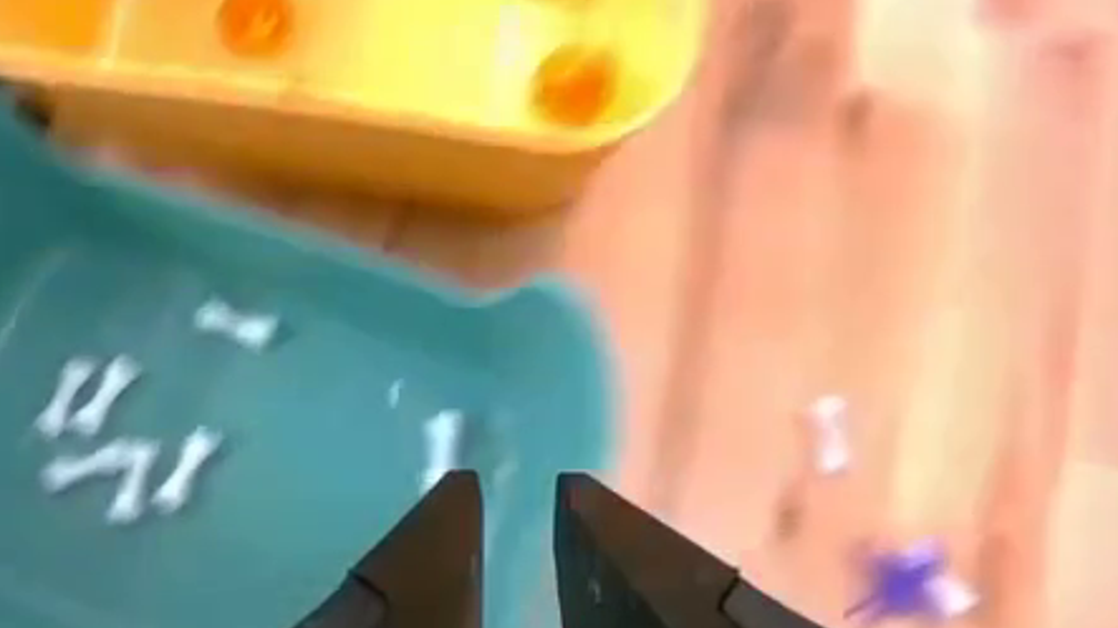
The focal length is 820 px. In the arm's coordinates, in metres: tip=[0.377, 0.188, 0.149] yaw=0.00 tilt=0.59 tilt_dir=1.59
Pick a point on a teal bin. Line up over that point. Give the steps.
Teal bin: at (11, 409)
Where the gripper would land: (488, 541)
Offset right in the picture ≈ -0.151 m
Offset up in the picture ≈ 0.041 m
Picture right, in the arm's axes = (cos(yaw), sin(yaw)) = (cos(0.00), sin(0.00)) = (1.000, 0.000)
Picture up, in the arm's axes = (-sin(yaw), cos(yaw)) = (0.000, 1.000)
Move = offset right · picture right + offset up · picture up = -0.151 · (1.000, 0.000) + 0.041 · (0.000, 1.000) = (-0.151, 0.041) m
New position = tip + move = (0.377, 0.188) + (-0.151, 0.041) = (0.226, 0.229) m
Distance to move = √((-0.151)² + 0.041²) = 0.156 m
Lined up already (within 0.02 m)? 0.156 ≥ 0.02, so no
